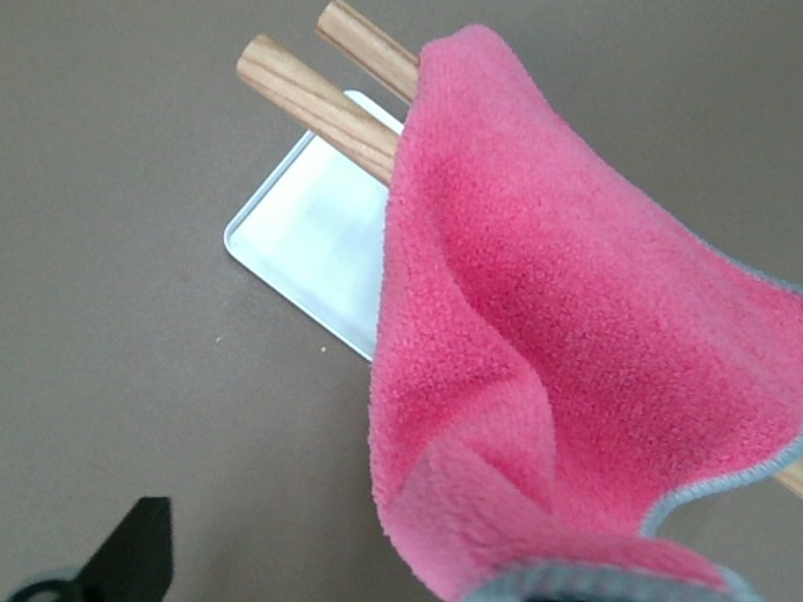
Relative to my fingers, the towel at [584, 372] is on my right.
Depth-wise, along the approach, the towel lies in front of the fingers by 22 mm.
For the arm to point straight at the towel, its up/down shift in the gripper's own frame is 34 mm up.
